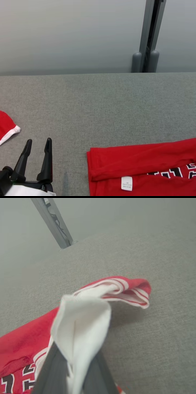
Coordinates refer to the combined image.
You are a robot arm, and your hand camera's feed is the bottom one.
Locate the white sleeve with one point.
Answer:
(81,326)

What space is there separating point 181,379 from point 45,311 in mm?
187

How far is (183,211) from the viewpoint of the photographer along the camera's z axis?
11.04 inches

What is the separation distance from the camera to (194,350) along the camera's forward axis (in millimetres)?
132

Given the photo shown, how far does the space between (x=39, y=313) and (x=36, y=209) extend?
1.615 ft

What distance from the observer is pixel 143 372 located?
0.131 metres

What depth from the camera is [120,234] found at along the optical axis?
301mm

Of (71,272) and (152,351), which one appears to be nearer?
(152,351)

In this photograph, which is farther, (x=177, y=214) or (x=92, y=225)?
(x=92, y=225)

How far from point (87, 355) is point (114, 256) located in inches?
8.40

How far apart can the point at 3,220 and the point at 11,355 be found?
0.577m

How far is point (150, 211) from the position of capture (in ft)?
1.059

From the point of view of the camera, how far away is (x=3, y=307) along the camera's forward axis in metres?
0.262

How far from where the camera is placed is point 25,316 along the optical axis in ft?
0.718

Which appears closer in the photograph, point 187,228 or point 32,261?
point 187,228

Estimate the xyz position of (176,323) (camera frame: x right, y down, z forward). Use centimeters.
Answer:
(8.0, 2.9, 15.1)

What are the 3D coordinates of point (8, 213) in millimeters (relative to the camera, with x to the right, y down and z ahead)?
(-351, -326, 493)

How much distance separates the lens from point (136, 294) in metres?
0.136
